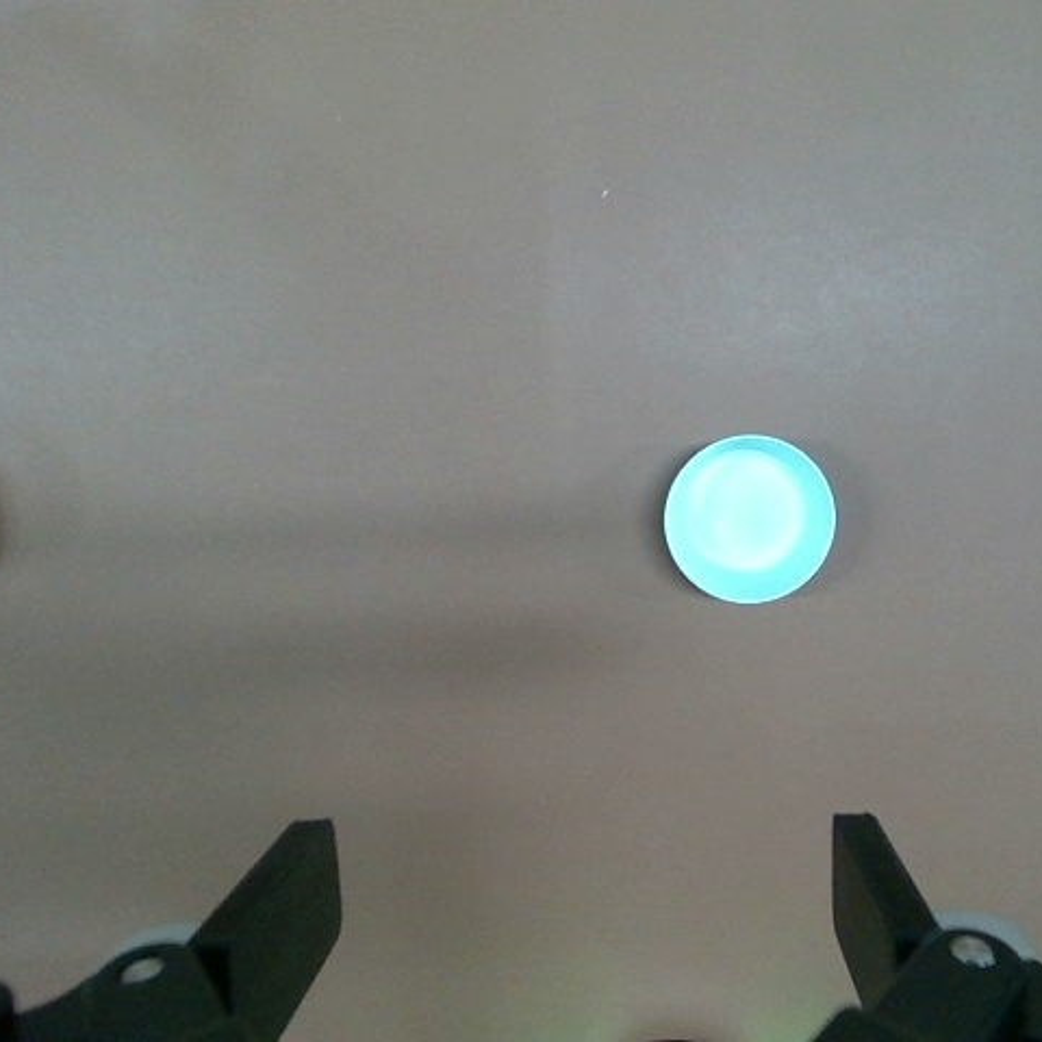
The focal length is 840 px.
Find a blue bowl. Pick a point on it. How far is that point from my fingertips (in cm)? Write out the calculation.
Where the fingertips would meet: pixel (586, 830), depth ≈ 16.4 cm
Blue bowl: pixel (750, 517), depth ≈ 62.7 cm
Forward = object depth - fingertip depth = 62.7 - 16.4 = 46.3 cm
Right of the fingertips ≈ 9.1 cm
Down from the fingertips ≈ -6.5 cm
Straight-line distance = sqrt(forward^2 + right^2 + down^2) = sqrt(46.3^2 + 9.1^2 + (-6.5)^2) = 47.6 cm
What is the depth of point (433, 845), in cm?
69.2
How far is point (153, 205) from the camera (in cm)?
61.5
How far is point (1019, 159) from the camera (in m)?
0.590
